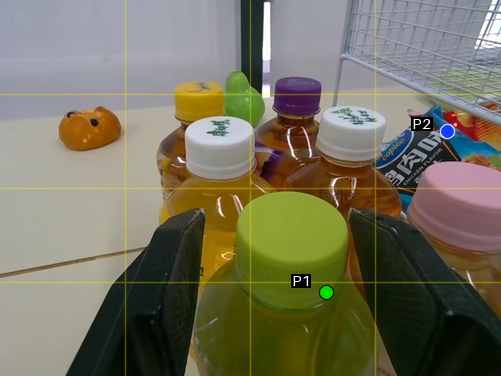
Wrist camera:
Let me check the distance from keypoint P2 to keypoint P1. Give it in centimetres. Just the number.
23.4
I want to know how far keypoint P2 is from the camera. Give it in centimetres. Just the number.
24.9
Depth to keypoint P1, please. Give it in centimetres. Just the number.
7.5
